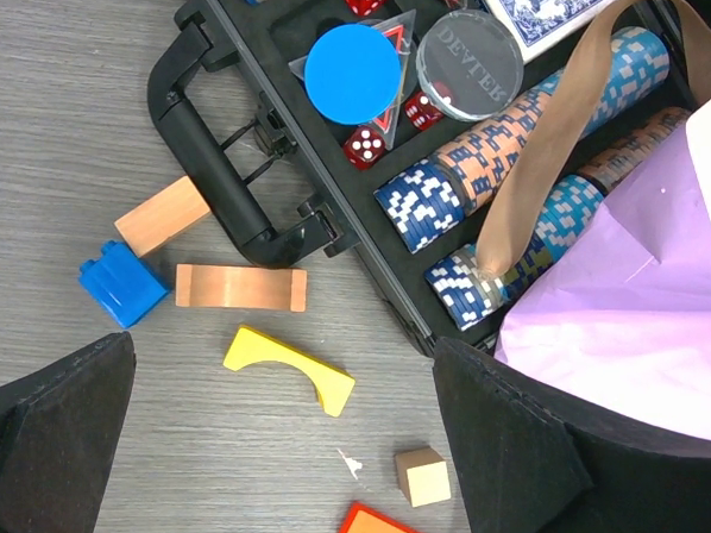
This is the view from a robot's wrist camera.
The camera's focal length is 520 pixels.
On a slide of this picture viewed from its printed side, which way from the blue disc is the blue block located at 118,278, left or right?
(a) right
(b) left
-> b
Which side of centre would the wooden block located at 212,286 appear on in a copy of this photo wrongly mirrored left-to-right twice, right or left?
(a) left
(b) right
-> a
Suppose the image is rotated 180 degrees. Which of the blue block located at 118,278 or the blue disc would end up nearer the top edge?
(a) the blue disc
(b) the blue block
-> b
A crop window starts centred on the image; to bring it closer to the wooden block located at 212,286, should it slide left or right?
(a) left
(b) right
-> a
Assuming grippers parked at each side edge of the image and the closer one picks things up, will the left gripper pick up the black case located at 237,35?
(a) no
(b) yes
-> b
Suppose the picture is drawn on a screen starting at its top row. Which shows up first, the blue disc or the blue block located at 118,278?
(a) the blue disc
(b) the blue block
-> a
